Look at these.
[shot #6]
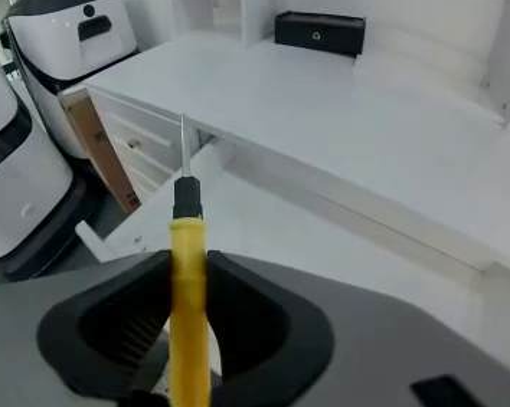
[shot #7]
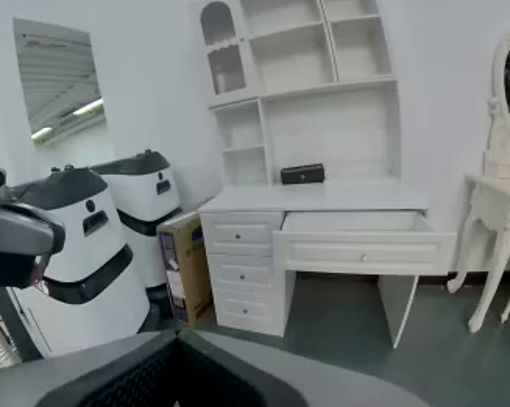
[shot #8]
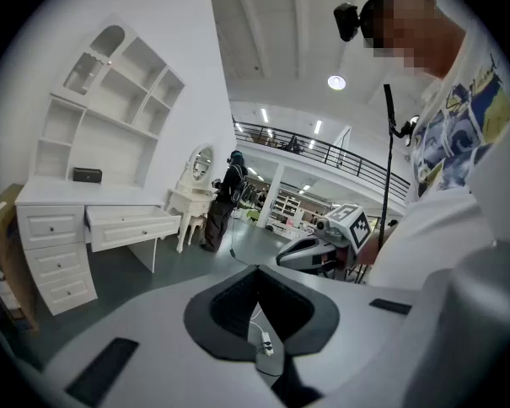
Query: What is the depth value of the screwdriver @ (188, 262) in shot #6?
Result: The camera is 4.2 in from the screwdriver @ (188, 262) in shot #6.
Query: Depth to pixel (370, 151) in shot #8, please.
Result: It's roughly 147.2 in from the lens.
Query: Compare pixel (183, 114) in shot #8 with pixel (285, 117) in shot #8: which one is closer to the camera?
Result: Pixel (183, 114) in shot #8 is closer.
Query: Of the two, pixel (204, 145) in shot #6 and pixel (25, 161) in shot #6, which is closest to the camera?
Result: I'd say pixel (204, 145) in shot #6.
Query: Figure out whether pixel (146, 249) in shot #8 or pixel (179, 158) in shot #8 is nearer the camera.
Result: Pixel (146, 249) in shot #8, I think.
